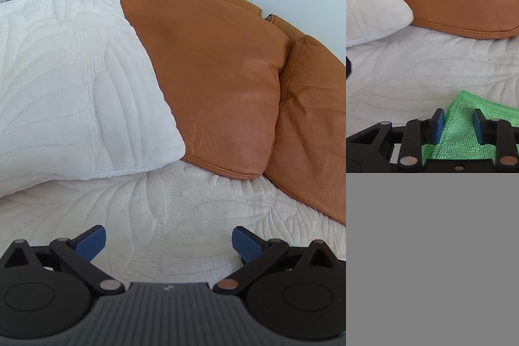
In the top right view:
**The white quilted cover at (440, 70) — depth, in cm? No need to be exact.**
Maybe 22 centimeters.

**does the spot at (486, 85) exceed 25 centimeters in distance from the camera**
no

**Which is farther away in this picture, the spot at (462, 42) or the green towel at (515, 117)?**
Farther: the spot at (462, 42)

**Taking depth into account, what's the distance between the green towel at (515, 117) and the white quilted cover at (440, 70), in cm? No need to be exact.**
Around 11 centimeters.

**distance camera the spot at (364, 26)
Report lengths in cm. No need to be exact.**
It's 23 centimeters away.

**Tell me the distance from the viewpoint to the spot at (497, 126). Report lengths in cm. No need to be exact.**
The spot at (497, 126) sits about 9 centimeters away.

